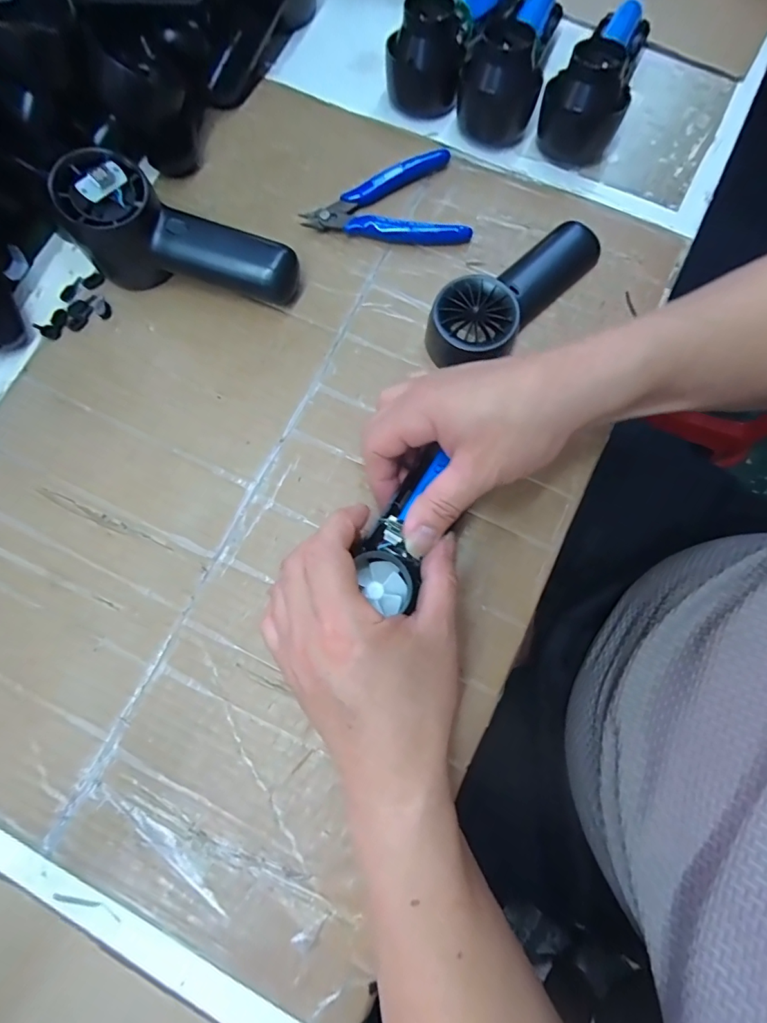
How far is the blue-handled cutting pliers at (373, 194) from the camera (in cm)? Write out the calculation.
Edge pixels: (301, 214), (473, 233)
True span parallel to the image plane: about 13.0 cm
Span in pixels = sqrt((473 - 301)^2 + (233 - 214)^2) = 173 px
Focal length: about 450 px
Distance = focal length * true span / span in pixels = 450 * 13.0 / 173 = 33.8 cm
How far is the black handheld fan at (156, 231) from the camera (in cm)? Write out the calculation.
Edge pixels: (50, 172), (292, 304)
True span parallel to the image plane: about 19.0 cm
Span in pixels = sqrt((292 - 50)^2 + (304 - 172)^2) = 276 px
Distance = focal length * true span / span in pixels = 450 * 19.0 / 276 = 31.0 cm
